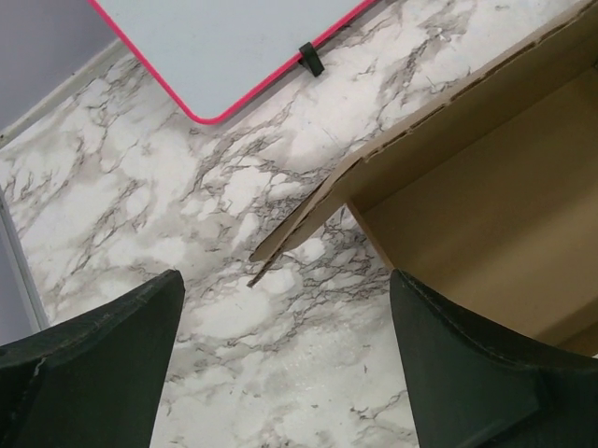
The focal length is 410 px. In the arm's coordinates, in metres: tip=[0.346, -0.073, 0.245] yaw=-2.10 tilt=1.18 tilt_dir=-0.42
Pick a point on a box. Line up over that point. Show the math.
Box: pixel (519, 196)
Going straight down, the gripper lands at: (361, 320)
Gap right in the image ≈ 0.142 m
Gap up in the image ≈ 0.100 m
Image right, in the arm's axes = (cos(yaw), sin(yaw)) = (cos(-2.10), sin(-2.10)) = (-0.505, -0.863)
Image up, in the arm's axes = (-sin(yaw), cos(yaw)) = (0.863, -0.505)
Move = gap right × image right + gap up × image up = 0.142 × (-0.505, -0.863) + 0.100 × (0.863, -0.505) = (0.015, -0.173) m
Target = tip + move = (0.346, -0.073) + (0.015, -0.173) = (0.361, -0.246) m
Length of the move = √(0.015² + (-0.173)²) = 0.174 m
Lined up to begin with (within 0.02 m)? 0.174 ≥ 0.02, so no
